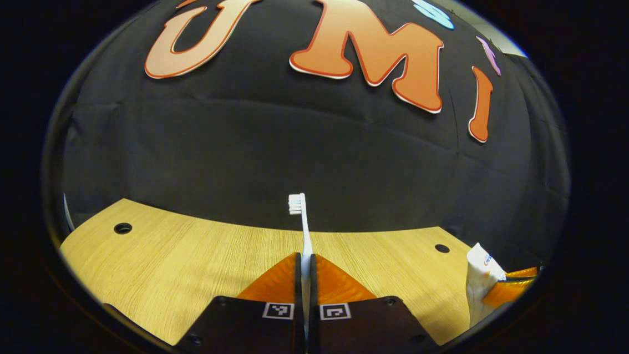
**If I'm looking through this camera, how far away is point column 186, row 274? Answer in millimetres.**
Roughly 202 mm.

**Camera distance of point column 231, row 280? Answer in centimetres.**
Roughly 23.2 cm.

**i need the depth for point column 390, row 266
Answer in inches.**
Roughly 13.2 in.

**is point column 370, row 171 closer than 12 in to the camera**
No.

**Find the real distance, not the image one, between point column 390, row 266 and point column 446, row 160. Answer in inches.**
Roughly 15.7 in.

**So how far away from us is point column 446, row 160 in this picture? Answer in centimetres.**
Roughly 45.0 cm.

